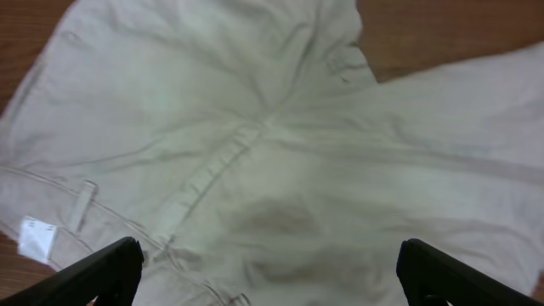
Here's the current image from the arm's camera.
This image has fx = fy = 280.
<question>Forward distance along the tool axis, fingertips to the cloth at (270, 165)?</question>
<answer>~17.5 centimetres</answer>
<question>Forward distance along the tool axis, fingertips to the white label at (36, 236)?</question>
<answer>~14.8 centimetres</answer>
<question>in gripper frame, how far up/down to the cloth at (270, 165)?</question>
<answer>down 5.6 centimetres</answer>
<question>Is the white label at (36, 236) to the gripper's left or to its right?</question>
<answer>left</answer>
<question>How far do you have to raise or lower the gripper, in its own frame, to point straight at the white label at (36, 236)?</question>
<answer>down 12.7 centimetres</answer>
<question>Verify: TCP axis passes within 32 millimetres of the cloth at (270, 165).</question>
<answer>no</answer>
